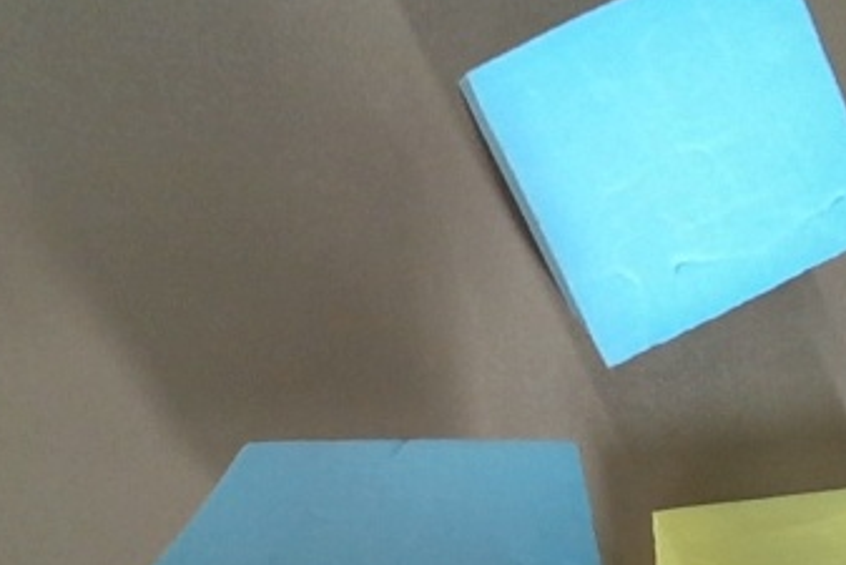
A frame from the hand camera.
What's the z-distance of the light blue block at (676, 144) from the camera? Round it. I'd estimate 18 centimetres.
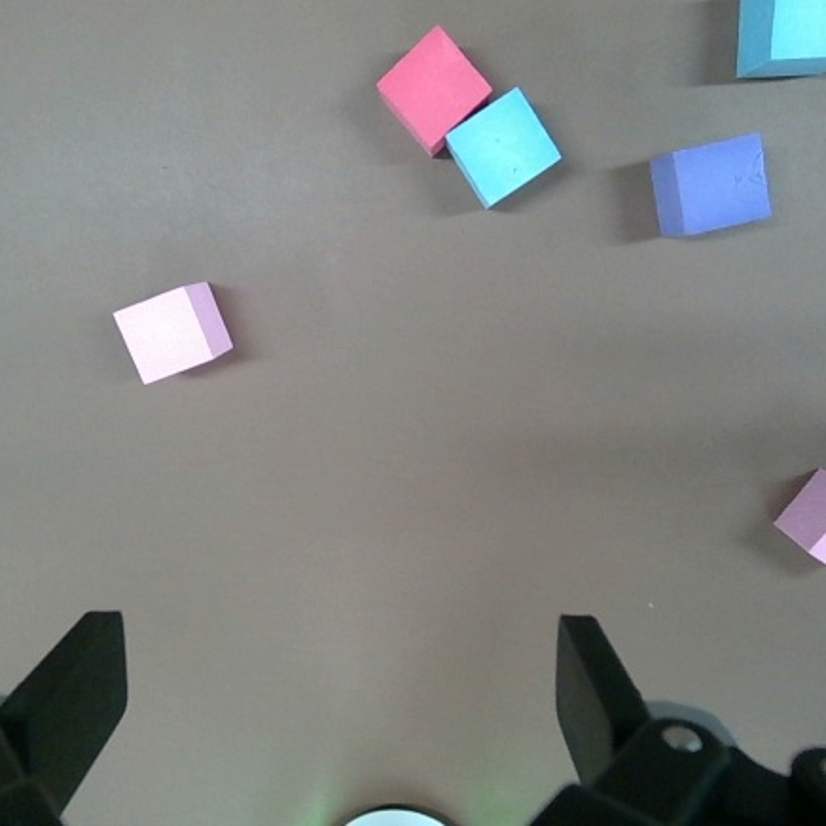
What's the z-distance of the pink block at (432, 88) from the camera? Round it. I'd estimate 52 centimetres.
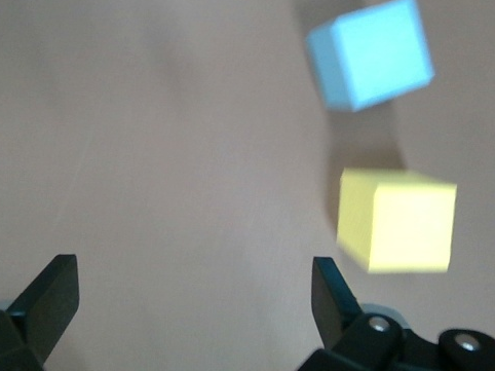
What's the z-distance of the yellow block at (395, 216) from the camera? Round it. I'd estimate 28 centimetres.
